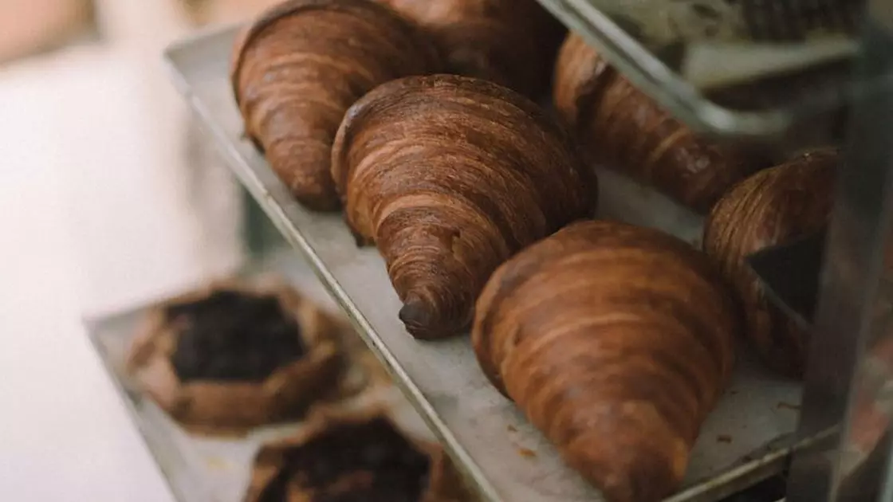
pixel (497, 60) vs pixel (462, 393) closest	pixel (462, 393)
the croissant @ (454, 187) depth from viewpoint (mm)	626
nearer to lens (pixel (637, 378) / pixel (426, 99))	pixel (637, 378)
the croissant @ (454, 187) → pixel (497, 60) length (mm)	117
